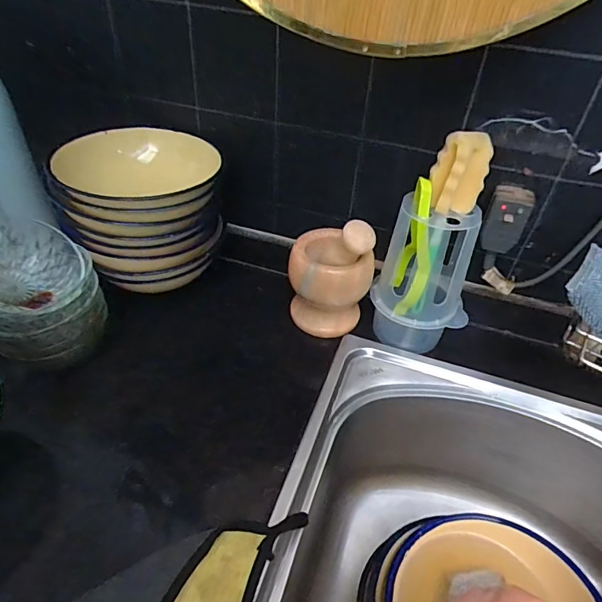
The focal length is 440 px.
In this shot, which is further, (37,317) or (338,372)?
(338,372)

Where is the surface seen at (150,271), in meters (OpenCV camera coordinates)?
(-0.177, -0.035, 0.521)

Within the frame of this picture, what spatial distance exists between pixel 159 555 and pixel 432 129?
49.6 cm

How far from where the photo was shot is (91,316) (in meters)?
0.485

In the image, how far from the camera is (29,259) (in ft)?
1.616

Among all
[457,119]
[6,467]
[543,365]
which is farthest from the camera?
[543,365]

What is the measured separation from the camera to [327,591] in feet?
1.675

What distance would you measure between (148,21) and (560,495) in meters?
0.770

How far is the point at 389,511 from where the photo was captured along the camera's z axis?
59.4cm

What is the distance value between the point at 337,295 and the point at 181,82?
1.119 feet

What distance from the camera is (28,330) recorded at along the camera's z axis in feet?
1.470

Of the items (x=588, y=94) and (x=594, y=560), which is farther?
(x=594, y=560)

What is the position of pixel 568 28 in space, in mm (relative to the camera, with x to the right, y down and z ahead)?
(244, -248, 405)

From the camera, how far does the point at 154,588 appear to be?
351 millimetres

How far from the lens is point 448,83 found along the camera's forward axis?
1.517 ft

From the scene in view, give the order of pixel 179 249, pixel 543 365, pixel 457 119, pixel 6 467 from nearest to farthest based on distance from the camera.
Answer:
pixel 6 467, pixel 457 119, pixel 179 249, pixel 543 365

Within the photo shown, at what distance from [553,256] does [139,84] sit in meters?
0.583

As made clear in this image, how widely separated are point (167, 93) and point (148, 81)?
33mm

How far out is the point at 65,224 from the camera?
51.0 centimetres

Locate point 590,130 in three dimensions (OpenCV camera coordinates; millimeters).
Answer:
(289, -171, 444)

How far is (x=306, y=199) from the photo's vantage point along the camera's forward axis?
23.84 inches

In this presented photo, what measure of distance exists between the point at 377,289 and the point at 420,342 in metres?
0.095

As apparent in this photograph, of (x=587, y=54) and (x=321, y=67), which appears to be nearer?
(x=587, y=54)
